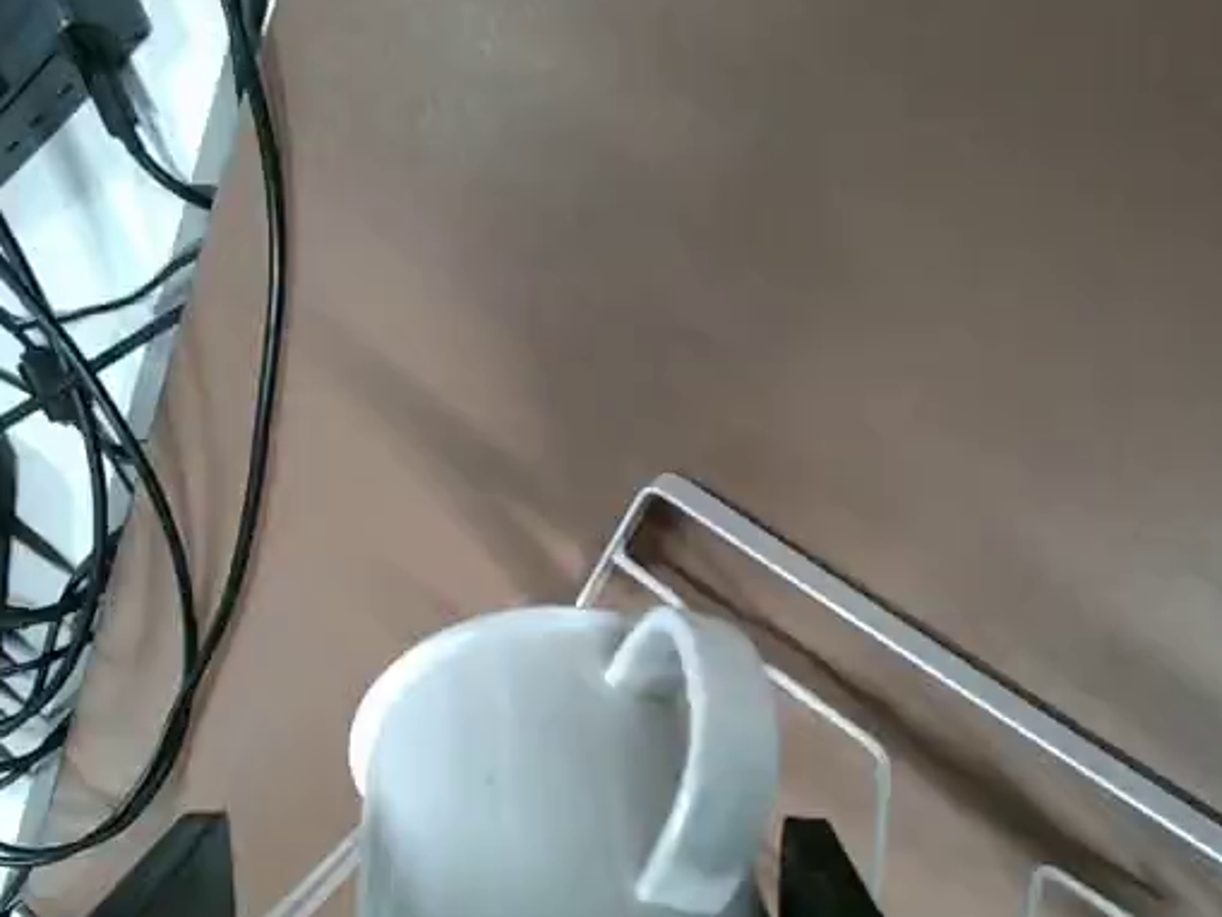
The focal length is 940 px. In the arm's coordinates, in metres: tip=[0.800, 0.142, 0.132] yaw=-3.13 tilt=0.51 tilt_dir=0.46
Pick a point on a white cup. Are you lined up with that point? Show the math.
White cup: pixel (565, 766)
Spot straight below the gripper: (511, 831)
Error right in the image: about 0.011 m
Error up in the image: about 0.017 m
Image right, in the arm's axes = (cos(yaw), sin(yaw)) = (cos(-3.13), sin(-3.13)) = (-1.000, -0.012)
Image up, in the arm's axes = (-sin(yaw), cos(yaw)) = (0.012, -1.000)
Move = error right * image right + error up * image up = 0.011 * (-1.000, -0.012) + 0.017 * (0.012, -1.000) = (-0.011, -0.017) m
Target = tip + move = (0.800, 0.142) + (-0.011, -0.017) = (0.789, 0.125) m
Distance to move = sqrt((-0.011)^2 + (-0.017)^2) = 0.02025 m
Lined up (within 0.02 m)? 0.02025 >= 0.02, so no
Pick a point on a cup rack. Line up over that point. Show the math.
Cup rack: pixel (1081, 754)
Spot straight below the gripper: (511, 831)
Error right in the image: about 0.092 m
Error up in the image: about -0.039 m (measured in the arm's xy plane; from this camera angle, the point appears above the landing spot)
Image right, in the arm's axes = (cos(yaw), sin(yaw)) = (cos(-3.13), sin(-3.13)) = (-1.000, -0.012)
Image up, in the arm's axes = (-sin(yaw), cos(yaw)) = (0.012, -1.000)
Move = error right * image right + error up * image up = 0.092 * (-1.000, -0.012) + (-0.039) * (0.012, -1.000) = (-0.092, 0.038) m
Target = tip + move = (0.800, 0.142) + (-0.092, 0.038) = (0.708, 0.180) m
Distance to move = sqrt((-0.092)^2 + 0.038^2) = 0.100 m
Lined up to begin with (within 0.02 m)? 0.100 >= 0.02, so no
